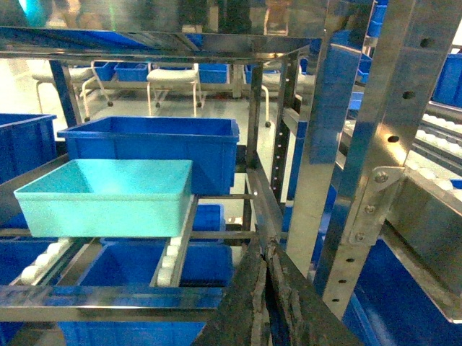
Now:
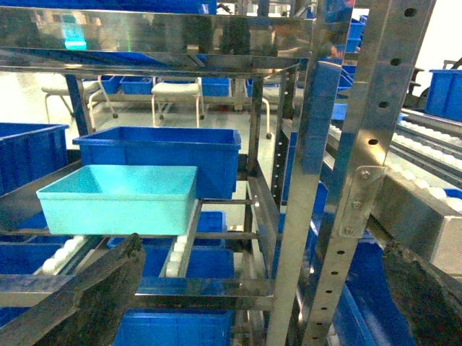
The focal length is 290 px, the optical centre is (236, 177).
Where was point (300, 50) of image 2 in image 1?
[309, 28]
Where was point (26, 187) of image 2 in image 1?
[8, 184]
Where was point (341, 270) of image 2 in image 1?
[349, 279]
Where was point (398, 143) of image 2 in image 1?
hidden
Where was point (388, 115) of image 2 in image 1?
[412, 108]
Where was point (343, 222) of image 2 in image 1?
[354, 228]
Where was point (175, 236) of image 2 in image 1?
[168, 238]
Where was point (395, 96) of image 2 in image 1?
[422, 85]
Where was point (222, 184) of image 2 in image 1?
[220, 178]
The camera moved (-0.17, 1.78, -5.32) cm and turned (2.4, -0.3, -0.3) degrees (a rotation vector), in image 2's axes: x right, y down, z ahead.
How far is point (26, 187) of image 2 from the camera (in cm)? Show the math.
Same point in image 1: (8, 184)
Lens distortion: small
With the camera's turn undone = (8, 184) rotated by (-2.4, 0.3, 0.3) degrees = (10, 195)
Shift in x = 10 - 26 = -16 px
Pixels from centre = 10 - 236 = -226 px
Depth = (focal length * move right - pixels from centre * move ahead) / shift = (290 * (-0.17) - (-226) * (-5.32)) / (-16) = (-49.3 - 1202.32) / (-16) = -1251.62 / (-16) = 78.2 cm
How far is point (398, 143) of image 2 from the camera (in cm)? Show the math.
Same point in image 1: hidden, so can't triangulate
Estimated depth ≈ 76.1 cm
